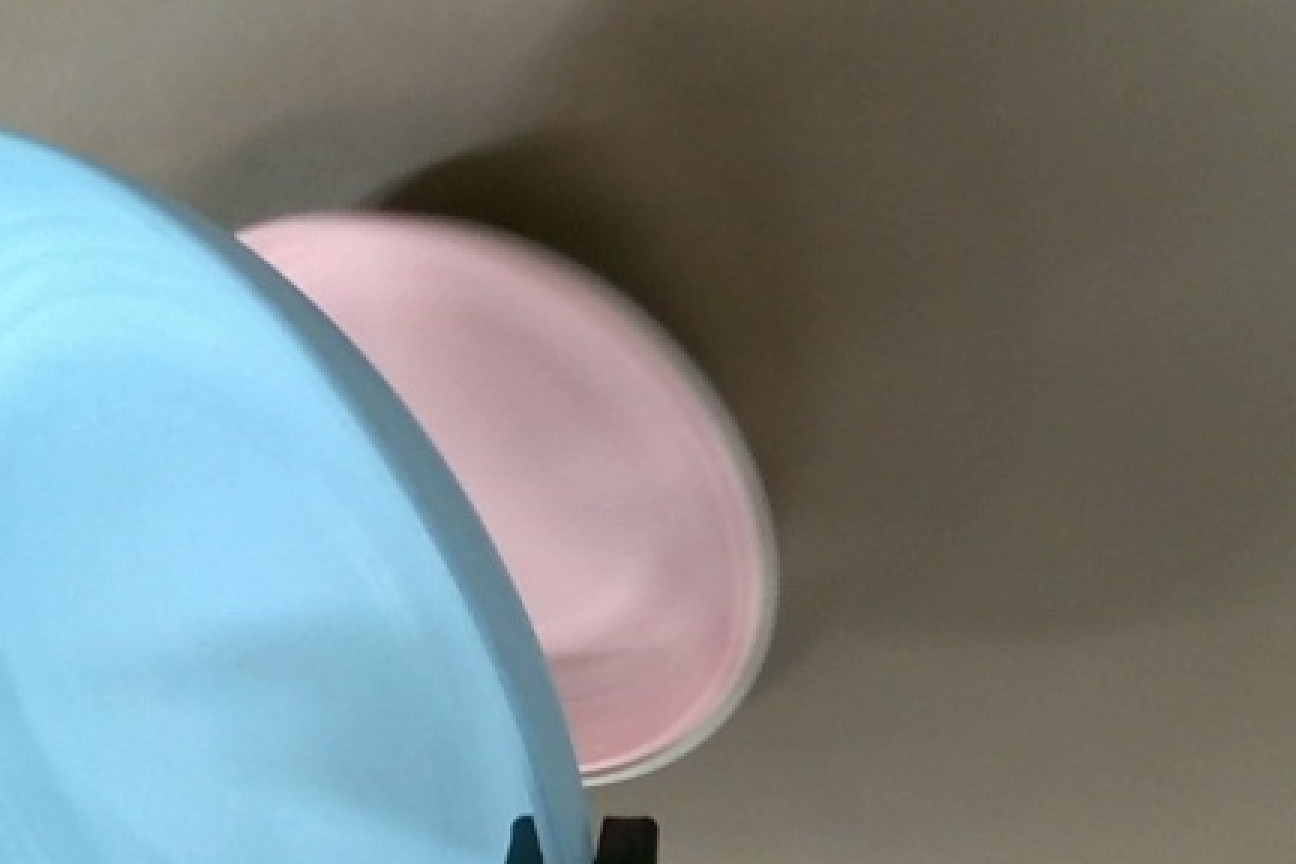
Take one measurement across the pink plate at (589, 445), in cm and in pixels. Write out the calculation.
Physical size ≈ 16.3 cm
Edges: (414, 216), (730, 712)
Size in the image = √((730 − 414)² + (712 − 216)²) = 588 px
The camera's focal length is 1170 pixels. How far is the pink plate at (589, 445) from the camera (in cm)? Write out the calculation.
Distance from the camera = focal length × physical size ÷ size in the image = 1170 × 16.3 ÷ 588 = 32.4 cm
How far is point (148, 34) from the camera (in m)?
0.32
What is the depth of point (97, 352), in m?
0.19
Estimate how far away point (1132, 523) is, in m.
0.30
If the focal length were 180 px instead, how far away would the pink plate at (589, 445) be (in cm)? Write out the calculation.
Distance from the camera = focal length × physical size ÷ size in the image = 180 × 16.3 ÷ 588 = 5.0 cm
